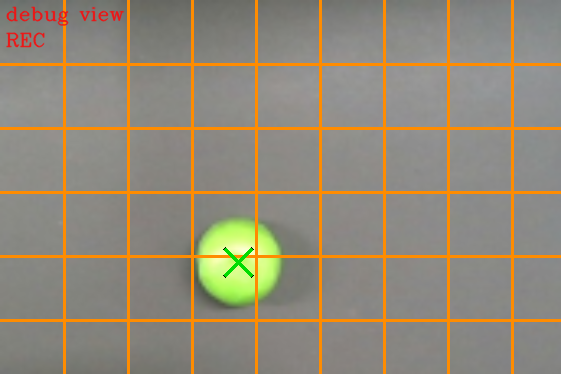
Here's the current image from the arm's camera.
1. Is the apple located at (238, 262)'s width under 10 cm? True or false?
true
